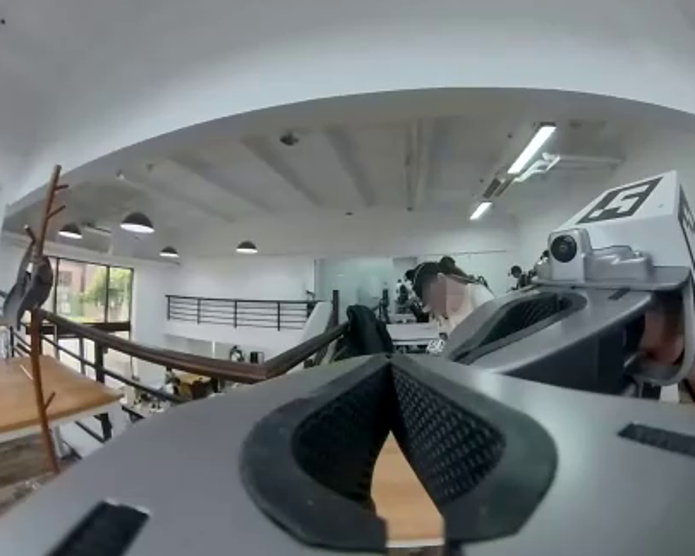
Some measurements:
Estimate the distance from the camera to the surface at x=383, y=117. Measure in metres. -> Looks like 1.10 meters.
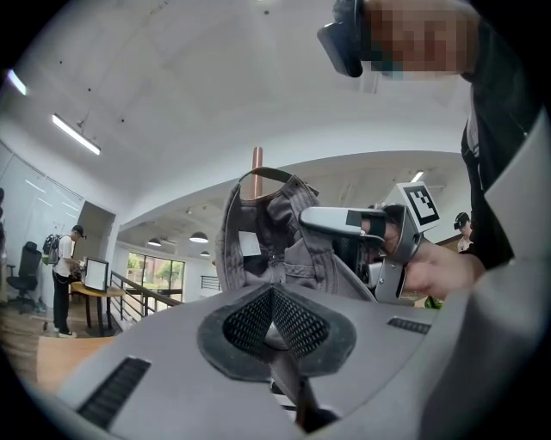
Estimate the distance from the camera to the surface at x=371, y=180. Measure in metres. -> Looks like 3.00 meters.
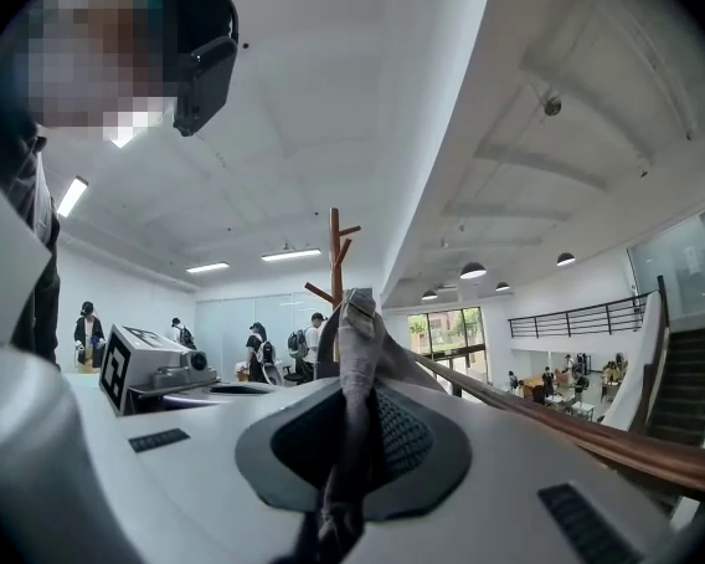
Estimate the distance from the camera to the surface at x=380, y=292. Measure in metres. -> Looks like 4.42 meters.
